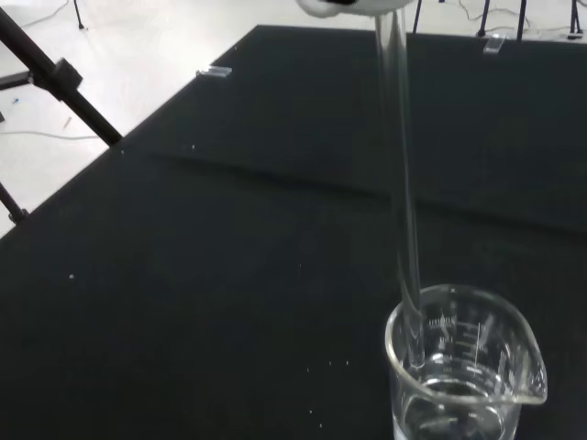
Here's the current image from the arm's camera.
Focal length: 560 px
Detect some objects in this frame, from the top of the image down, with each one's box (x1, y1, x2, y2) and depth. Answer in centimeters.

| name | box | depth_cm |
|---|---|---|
| black metal tripod | [0, 8, 122, 223] | 60.8 |
| clear plastic clip | [483, 34, 505, 55] | 67.5 |
| clear plastic clip | [196, 66, 232, 78] | 73.3 |
| clear glass beaker | [385, 285, 547, 440] | 30.1 |

